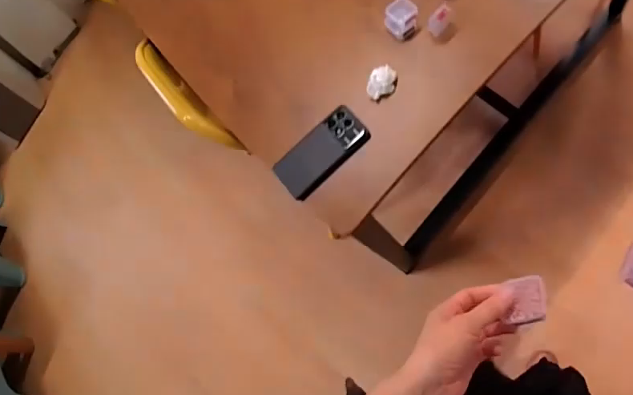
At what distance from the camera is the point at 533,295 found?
1.369 feet

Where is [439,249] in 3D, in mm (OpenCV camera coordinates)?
(345, 148, 1358)

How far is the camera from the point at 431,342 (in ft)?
1.341

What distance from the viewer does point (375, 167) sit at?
0.771 m

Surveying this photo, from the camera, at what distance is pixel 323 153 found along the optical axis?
2.570 feet

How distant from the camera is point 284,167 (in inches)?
31.92

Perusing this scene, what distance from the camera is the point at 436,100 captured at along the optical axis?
76.6 centimetres

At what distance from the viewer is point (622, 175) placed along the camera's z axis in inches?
49.76

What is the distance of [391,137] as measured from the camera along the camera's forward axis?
77.2 centimetres

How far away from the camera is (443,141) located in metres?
1.520
